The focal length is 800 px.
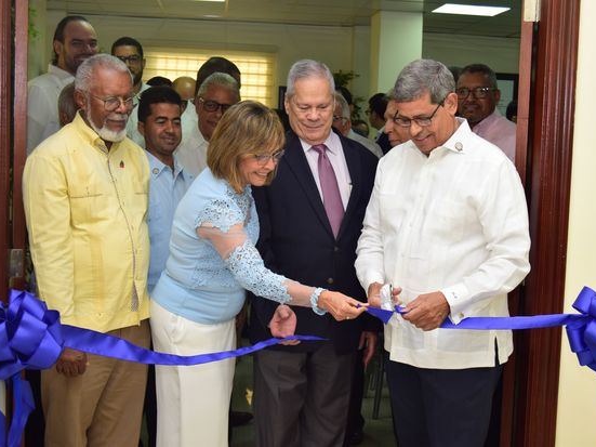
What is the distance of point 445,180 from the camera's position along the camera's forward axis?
8.52 ft

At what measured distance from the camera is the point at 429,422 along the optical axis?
2680mm

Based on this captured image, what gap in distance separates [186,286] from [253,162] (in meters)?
0.47

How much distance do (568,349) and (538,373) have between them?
5.3 inches

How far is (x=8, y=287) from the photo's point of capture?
102 inches

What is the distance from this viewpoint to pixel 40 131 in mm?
3547

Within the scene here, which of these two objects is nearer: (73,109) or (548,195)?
(548,195)

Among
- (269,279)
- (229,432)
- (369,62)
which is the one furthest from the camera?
(369,62)

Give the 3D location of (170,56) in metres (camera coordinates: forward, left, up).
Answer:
(11.52, 1.83, 2.39)

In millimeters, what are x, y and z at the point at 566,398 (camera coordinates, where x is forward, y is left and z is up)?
(2775, -930, -607)

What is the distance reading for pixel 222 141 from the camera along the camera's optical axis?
2.65 metres

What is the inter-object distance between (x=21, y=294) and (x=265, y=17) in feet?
31.7

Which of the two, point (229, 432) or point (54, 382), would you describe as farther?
point (229, 432)

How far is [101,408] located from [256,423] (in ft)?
1.86

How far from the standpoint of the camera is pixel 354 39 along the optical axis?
11579mm

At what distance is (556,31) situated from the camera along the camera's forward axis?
104 inches

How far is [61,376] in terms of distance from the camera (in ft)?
8.94

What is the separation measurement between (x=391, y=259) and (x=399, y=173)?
0.30 m

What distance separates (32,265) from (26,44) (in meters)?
0.78

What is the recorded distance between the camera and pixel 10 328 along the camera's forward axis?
1933 mm

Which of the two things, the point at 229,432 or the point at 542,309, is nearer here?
the point at 542,309

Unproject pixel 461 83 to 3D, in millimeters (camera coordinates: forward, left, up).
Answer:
(4114, -838, 716)

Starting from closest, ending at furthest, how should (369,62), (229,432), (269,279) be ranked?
(269,279) < (229,432) < (369,62)
